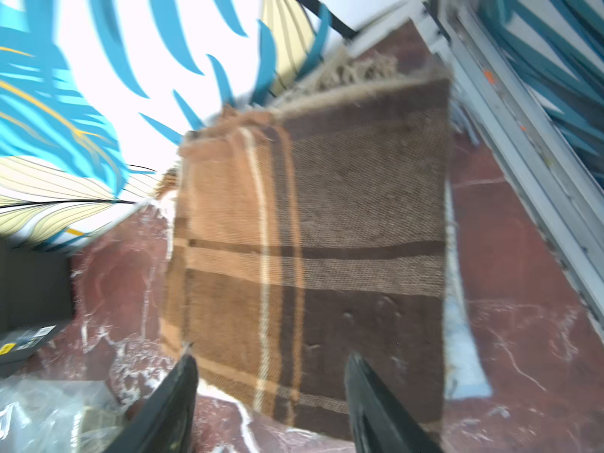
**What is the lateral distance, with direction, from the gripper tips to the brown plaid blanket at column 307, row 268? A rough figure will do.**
right: 3 cm

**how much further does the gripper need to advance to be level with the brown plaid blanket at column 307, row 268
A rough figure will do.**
10 cm

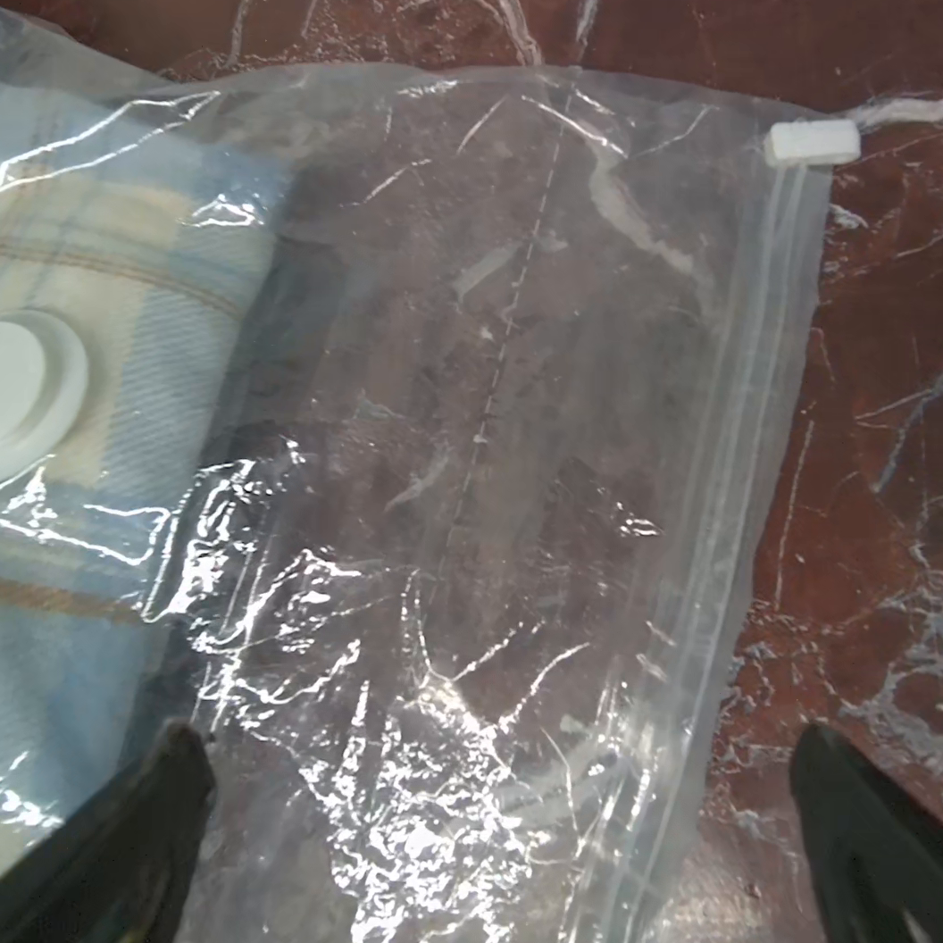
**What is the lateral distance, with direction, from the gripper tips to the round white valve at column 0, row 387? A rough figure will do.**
left: 15 cm

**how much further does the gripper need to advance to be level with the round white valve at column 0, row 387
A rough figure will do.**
10 cm

